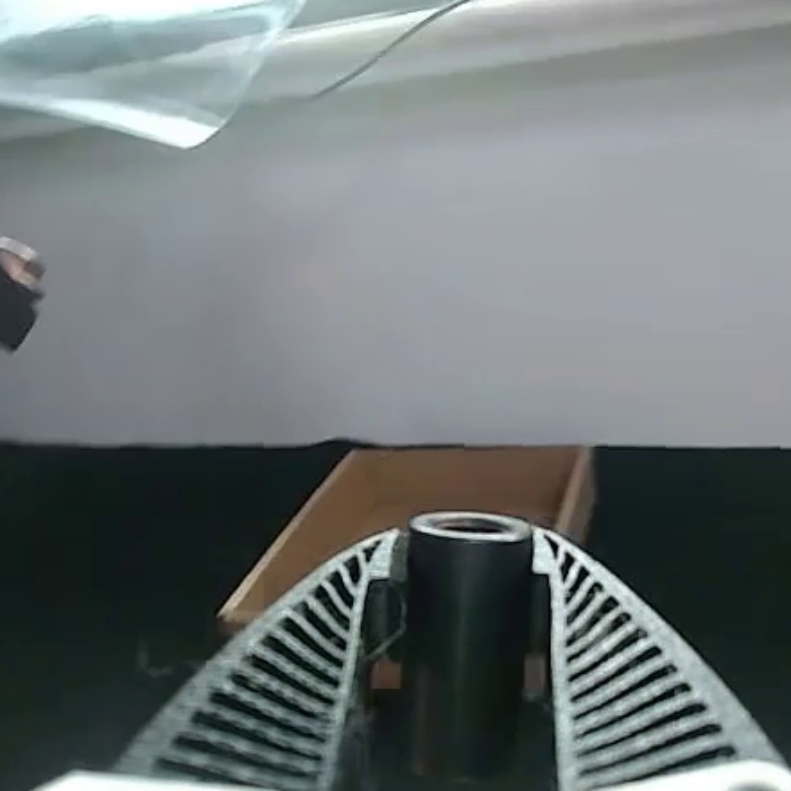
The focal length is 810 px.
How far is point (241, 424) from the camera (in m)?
0.607
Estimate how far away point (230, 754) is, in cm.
8.5
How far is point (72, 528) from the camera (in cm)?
53.2
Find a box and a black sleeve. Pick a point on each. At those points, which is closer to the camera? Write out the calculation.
Box: at (442, 490), depth: about 49.3 cm
Black sleeve: at (461, 628), depth: about 11.9 cm
Depths: 11.9 < 49.3
Closer to the camera: black sleeve
